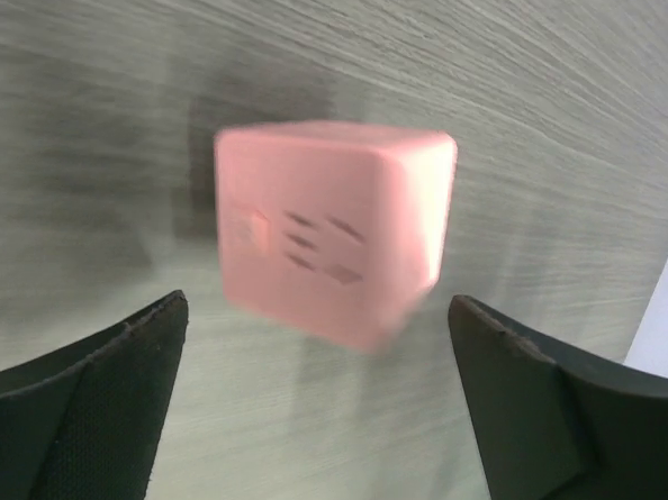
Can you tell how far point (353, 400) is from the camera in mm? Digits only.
252
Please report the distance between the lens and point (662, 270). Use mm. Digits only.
548
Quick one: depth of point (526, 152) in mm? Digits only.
279
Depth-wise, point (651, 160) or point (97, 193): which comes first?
point (97, 193)
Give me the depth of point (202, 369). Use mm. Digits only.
184
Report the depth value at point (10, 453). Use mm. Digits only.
63
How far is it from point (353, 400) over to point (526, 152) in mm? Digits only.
187
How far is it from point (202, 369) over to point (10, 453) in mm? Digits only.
122
